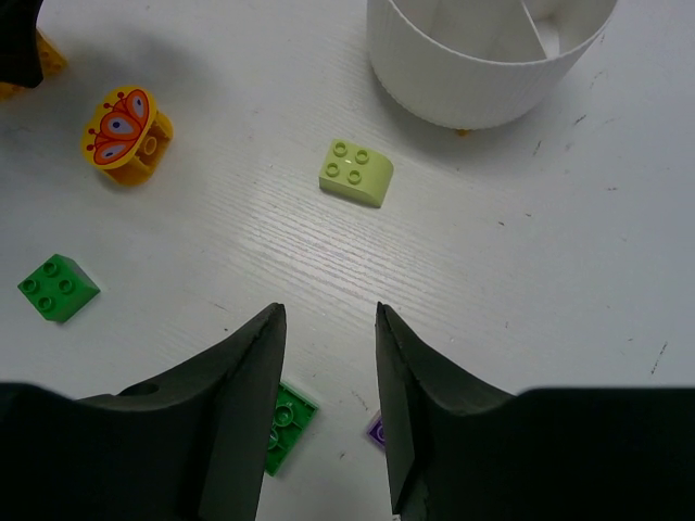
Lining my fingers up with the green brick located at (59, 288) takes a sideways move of 7.1 inches left.
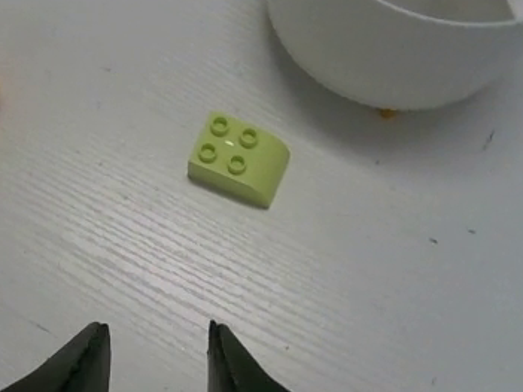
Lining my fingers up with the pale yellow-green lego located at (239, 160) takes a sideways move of 1.3 inches right.
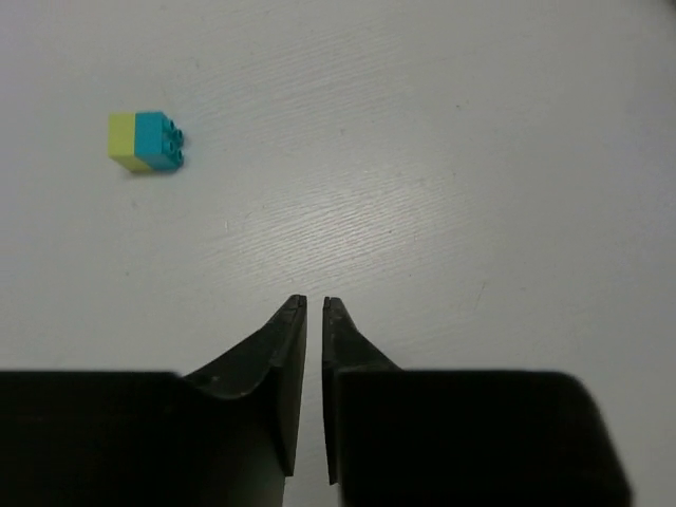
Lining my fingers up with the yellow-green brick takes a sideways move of 5.6 inches left.
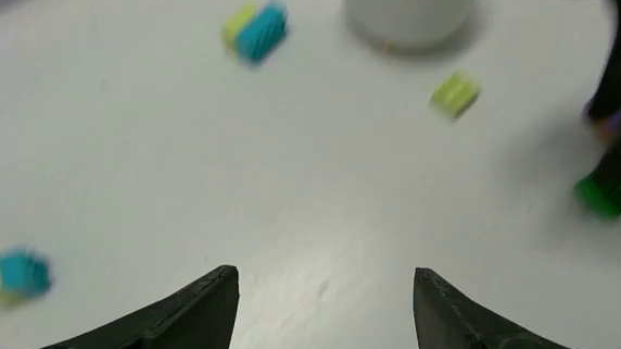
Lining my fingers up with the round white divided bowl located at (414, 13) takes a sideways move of 3.0 inches right.
